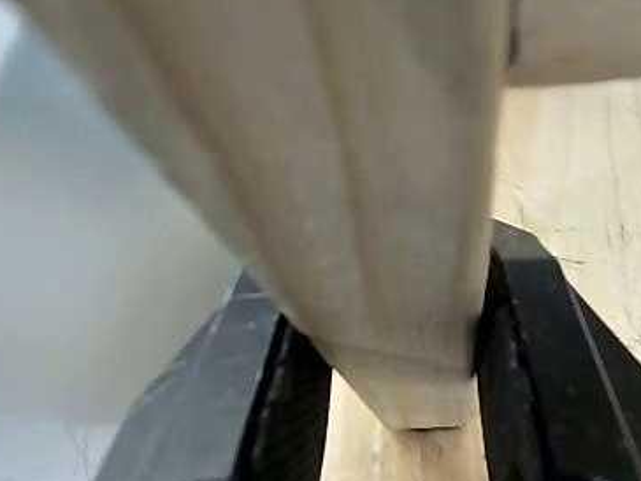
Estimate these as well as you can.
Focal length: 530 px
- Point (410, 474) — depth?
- 4.4 inches
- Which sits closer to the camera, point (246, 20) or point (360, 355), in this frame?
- point (246, 20)
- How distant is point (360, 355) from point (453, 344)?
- 0.5 inches
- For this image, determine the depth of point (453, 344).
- 2.8 inches
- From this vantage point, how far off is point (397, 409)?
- 3.8 inches
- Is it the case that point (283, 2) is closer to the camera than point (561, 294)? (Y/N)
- Y
